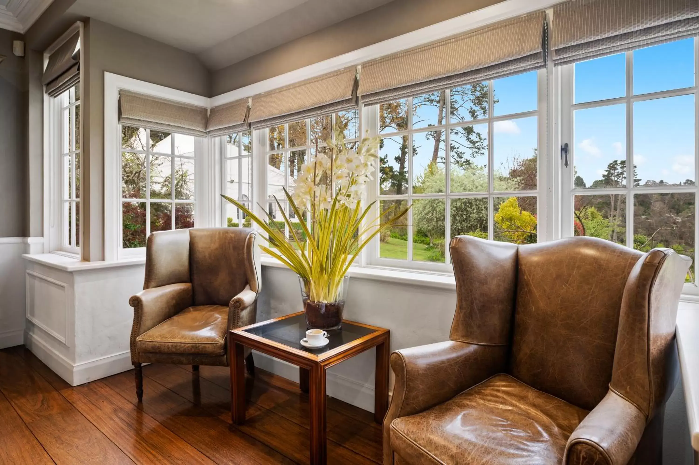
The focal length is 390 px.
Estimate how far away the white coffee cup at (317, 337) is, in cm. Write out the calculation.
Endpoints: (306, 340), (328, 340)
Actual size ≈ 10.0 cm
Apparent size = 328 - 306 = 22 px
Distance = focal length · actual size / apparent size = 390 · 10.0 / 22 = 177.3 cm
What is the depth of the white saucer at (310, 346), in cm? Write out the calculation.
Endpoints: (299, 342), (329, 342)
Actual size ≈ 13.5 cm
Apparent size = 329 - 299 = 30 px
Distance = focal length · actual size / apparent size = 390 · 13.5 / 30 = 175.5 cm
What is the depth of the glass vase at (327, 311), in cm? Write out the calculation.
Endpoints: (348, 275), (308, 328)
Actual size ≈ 34.2 cm
Apparent size = √((348 - 308)² + (328 - 275)²) = 66 px
Distance = focal length · actual size / apparent size = 390 · 34.2 / 66 = 202.1 cm
